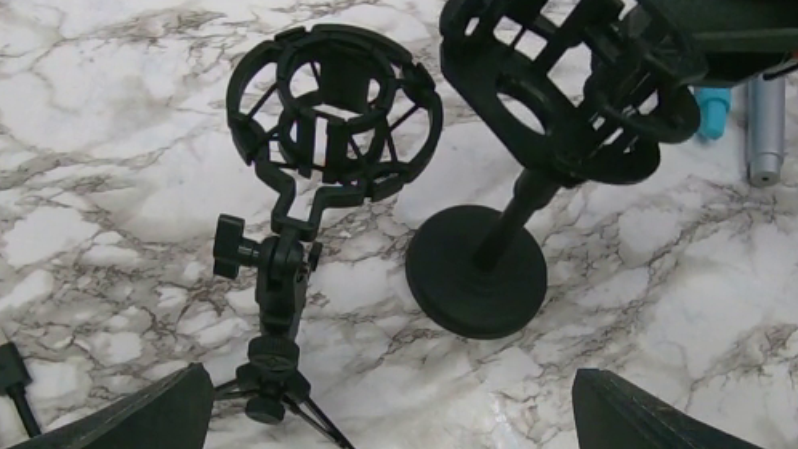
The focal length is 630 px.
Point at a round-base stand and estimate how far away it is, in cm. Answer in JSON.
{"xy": [476, 303], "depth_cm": 45.8}
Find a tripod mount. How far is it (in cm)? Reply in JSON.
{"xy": [348, 87], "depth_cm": 29.5}
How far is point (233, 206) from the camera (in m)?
0.460
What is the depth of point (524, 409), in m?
0.447
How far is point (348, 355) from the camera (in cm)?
43.3
